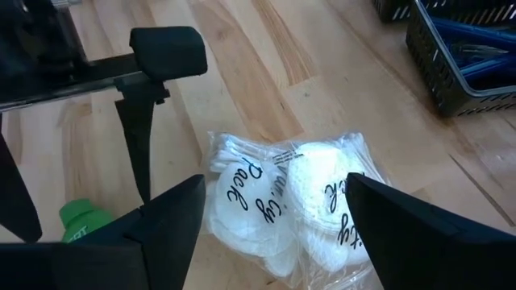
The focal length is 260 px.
[request] Would a small move of the gripper to the camera's right take it farther from the green bottle near (83, 217)?
[reply] yes
[request] Is the black basket near (461, 101) closer to the left or right edge of the photo?
[reply] right
[request] On which side should I place a label so it sits over the black basket near (461, 101), left or right?
[reply] right
[request] Which side, left or right, should the arm veer to avoid clipping the green bottle near (83, 217)?
[reply] right
